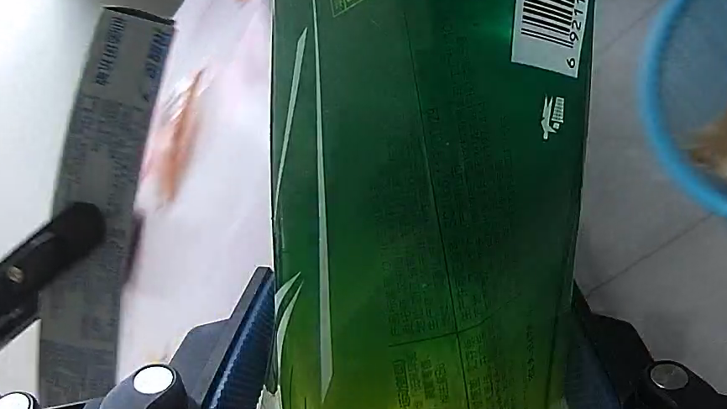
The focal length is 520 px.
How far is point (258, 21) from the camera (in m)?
0.386
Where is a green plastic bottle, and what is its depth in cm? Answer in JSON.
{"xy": [435, 145], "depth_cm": 8.4}
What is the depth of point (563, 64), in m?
0.090
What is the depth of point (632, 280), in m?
0.569
